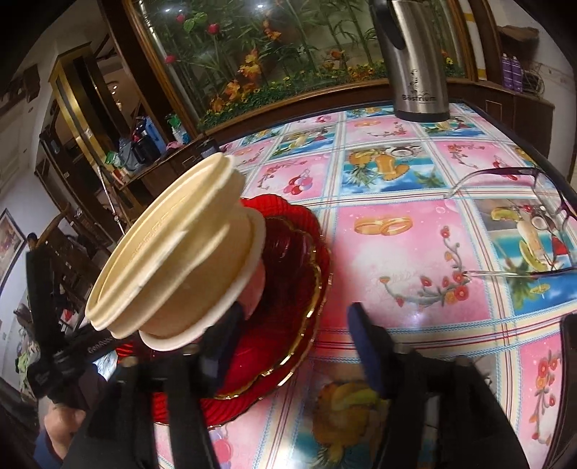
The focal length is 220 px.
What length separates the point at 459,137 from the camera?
0.255 metres

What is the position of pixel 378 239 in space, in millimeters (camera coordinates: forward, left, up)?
(182, -72, 8)

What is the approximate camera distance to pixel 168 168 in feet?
4.365

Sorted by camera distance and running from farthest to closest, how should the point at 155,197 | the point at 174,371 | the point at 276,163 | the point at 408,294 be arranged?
the point at 155,197 > the point at 276,163 > the point at 408,294 > the point at 174,371

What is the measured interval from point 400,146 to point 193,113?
4.890ft

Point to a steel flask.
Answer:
(414, 69)

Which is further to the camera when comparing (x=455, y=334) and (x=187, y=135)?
(x=187, y=135)

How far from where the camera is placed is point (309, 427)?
102 millimetres

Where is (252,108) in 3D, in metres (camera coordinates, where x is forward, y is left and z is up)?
(1.127, 0.249, 0.838)

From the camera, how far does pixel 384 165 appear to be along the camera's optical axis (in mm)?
256

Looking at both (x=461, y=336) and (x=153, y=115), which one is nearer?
(x=461, y=336)

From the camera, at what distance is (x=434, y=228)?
0.549ft

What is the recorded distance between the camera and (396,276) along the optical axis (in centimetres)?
15.3

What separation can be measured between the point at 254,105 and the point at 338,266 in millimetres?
1308

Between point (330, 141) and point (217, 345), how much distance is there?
0.383m

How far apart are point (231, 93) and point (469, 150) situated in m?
1.323

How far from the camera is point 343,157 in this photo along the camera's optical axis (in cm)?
30.6

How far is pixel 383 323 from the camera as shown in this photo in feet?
0.438
